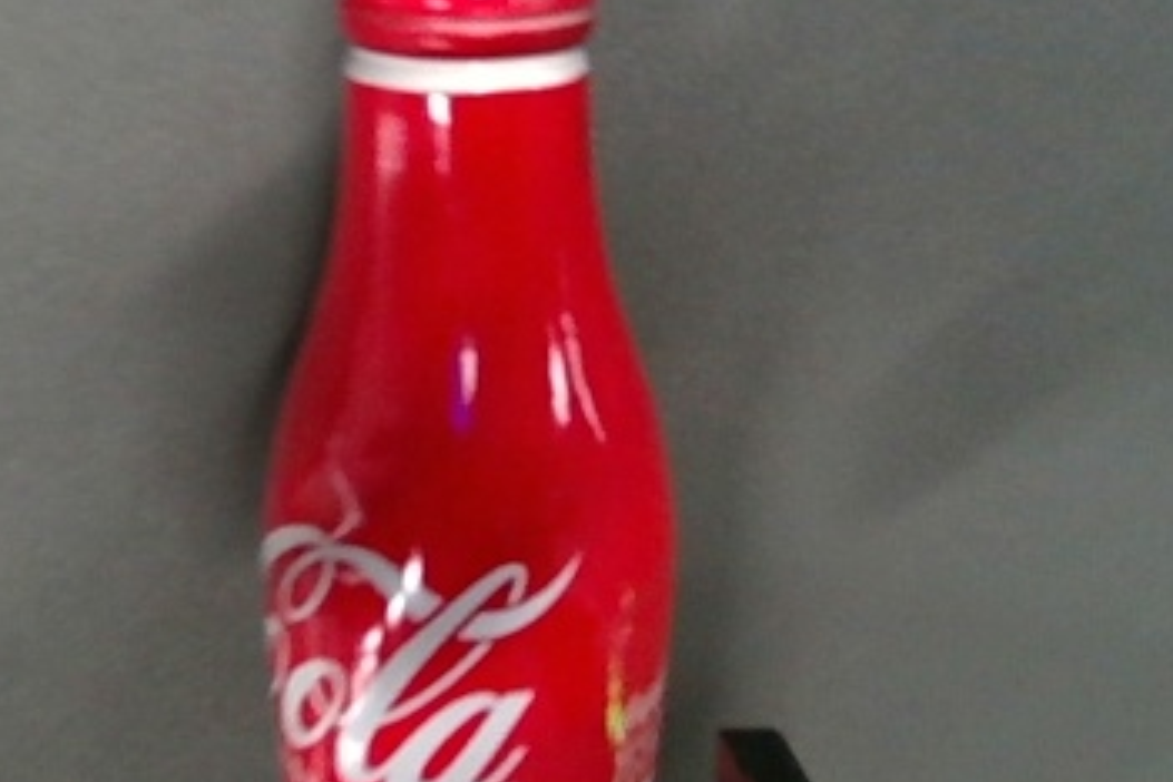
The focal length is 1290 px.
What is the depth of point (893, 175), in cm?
17.2
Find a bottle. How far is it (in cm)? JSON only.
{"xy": [466, 546], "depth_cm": 13.7}
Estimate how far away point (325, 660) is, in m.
0.144
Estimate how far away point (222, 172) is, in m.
0.167
